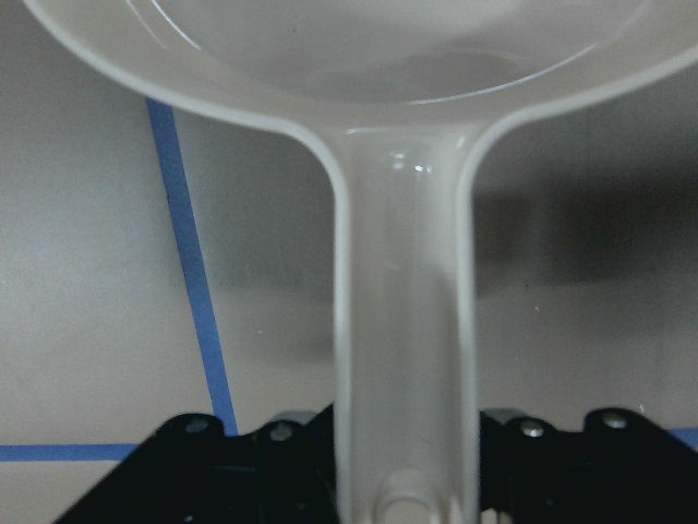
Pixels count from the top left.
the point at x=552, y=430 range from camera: 11.2 cm.
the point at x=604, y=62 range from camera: 16.9 cm.
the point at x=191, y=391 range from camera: 23.0 cm.
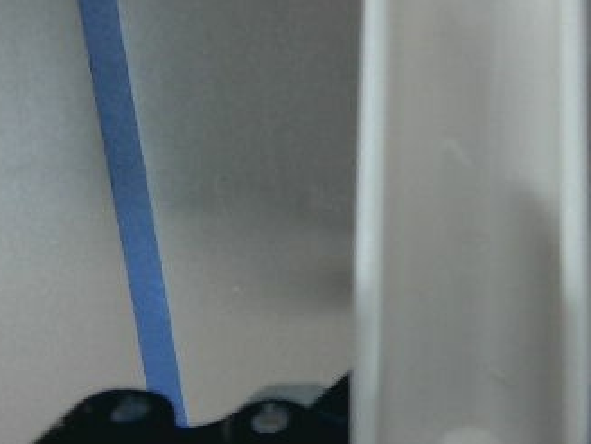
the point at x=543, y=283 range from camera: 13.3 cm.
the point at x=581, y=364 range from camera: 12.1 cm.
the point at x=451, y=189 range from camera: 13.8 cm.
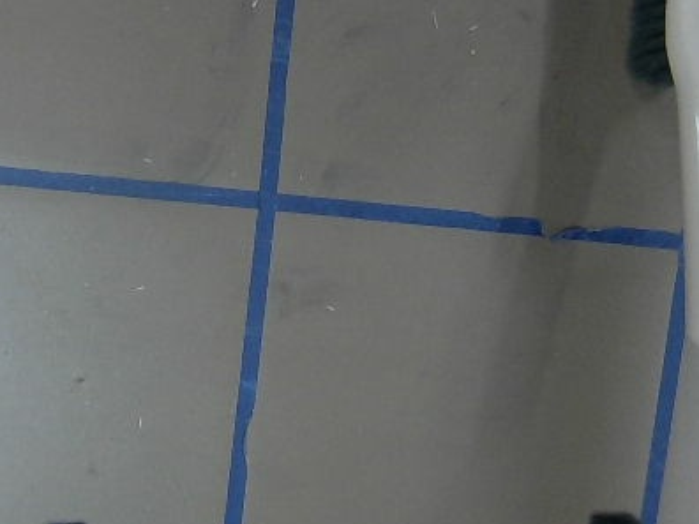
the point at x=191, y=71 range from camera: 43.3 cm.
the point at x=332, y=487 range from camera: 46.8 cm.
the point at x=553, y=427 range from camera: 48.0 cm.
